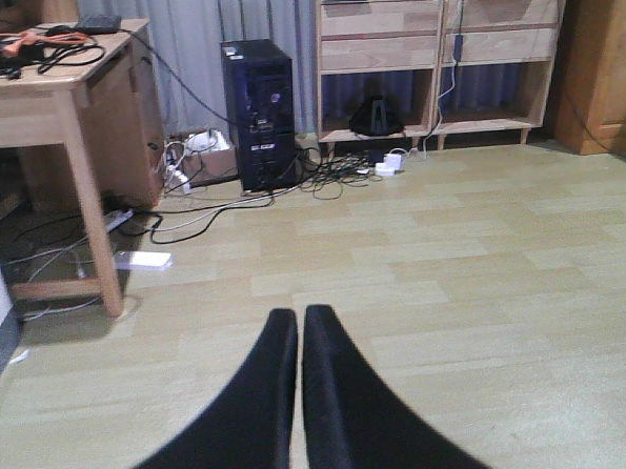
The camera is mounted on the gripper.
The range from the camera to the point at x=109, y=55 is 1.5m.
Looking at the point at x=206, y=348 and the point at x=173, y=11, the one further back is the point at x=173, y=11.
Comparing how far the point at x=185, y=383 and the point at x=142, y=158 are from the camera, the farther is the point at x=142, y=158.
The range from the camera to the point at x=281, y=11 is 2.7m.
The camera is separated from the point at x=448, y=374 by 1.4m.
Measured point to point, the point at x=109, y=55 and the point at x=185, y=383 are 1.0m apart.
